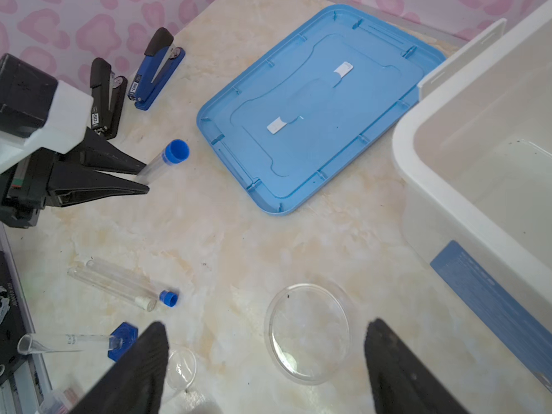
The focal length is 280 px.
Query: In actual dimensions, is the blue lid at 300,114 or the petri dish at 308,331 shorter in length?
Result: The petri dish.
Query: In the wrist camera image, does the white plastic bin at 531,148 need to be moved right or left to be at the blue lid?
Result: Left.
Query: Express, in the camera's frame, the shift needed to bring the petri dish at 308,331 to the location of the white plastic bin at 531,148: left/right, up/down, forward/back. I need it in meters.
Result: Right 0.261 m, up 0.189 m and forward 0.017 m.
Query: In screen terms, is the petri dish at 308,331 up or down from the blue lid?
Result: Down.
